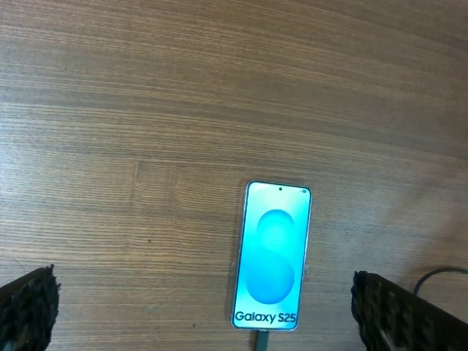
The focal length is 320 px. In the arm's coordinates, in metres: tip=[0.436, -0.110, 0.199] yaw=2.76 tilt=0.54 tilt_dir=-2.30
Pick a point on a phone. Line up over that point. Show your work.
Phone: pixel (279, 203)
Going straight down, the gripper lands at: (165, 222)
Error right in the picture ≈ 0.112 m
Error up in the picture ≈ 0.018 m
Picture right, in the arm's axes = (cos(yaw), sin(yaw)) = (cos(2.76), sin(2.76)) = (-0.928, 0.372)
Picture up, in the arm's axes = (-sin(yaw), cos(yaw)) = (-0.372, -0.928)
Move = error right × picture right + error up × picture up = 0.112 × (-0.928, 0.372) + 0.018 × (-0.372, -0.928) = (-0.111, 0.025) m
Target = tip + move = (0.436, -0.110) + (-0.111, 0.025) = (0.325, -0.085) m
Length of the move = √((-0.111)² + 0.025²) = 0.114 m
Lined up to begin with (within 0.02 m)? 0.114 ≥ 0.02, so no
